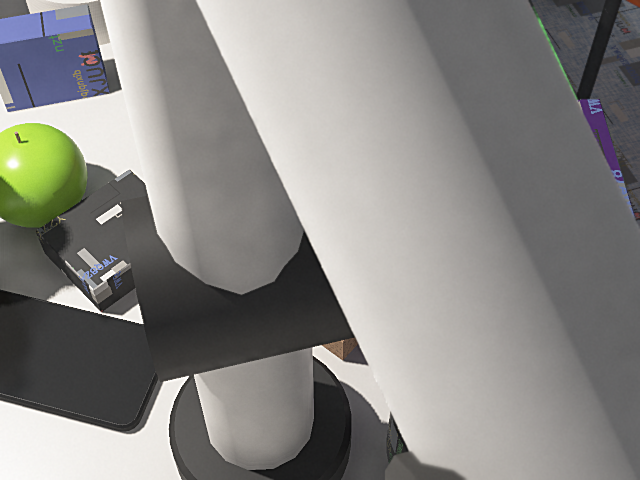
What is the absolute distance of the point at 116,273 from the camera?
0.636 metres

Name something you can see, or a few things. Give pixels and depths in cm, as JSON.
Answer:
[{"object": "box", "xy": [50, 58], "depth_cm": 73.5}]

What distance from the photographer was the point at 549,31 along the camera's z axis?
223.0 cm

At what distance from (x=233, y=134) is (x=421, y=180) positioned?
0.155 metres

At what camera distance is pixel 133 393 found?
60.5 centimetres

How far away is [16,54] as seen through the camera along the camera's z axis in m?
0.723

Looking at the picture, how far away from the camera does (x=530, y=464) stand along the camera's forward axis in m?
0.173

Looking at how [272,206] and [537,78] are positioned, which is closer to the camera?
[537,78]

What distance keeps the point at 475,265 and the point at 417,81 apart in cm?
3.6

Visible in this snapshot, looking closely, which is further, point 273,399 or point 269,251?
point 273,399

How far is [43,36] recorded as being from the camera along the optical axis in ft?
2.350

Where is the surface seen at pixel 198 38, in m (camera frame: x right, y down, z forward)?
(-0.038, -0.062, 0.284)

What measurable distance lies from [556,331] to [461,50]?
0.056 m

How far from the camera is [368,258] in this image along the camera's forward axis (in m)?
0.182

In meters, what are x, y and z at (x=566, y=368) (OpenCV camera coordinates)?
(0.046, 0.024, 0.171)

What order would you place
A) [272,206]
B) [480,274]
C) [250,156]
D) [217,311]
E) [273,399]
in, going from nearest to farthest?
1. [480,274]
2. [250,156]
3. [272,206]
4. [217,311]
5. [273,399]

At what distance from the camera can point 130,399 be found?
60.3 cm

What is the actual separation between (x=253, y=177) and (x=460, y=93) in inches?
6.84
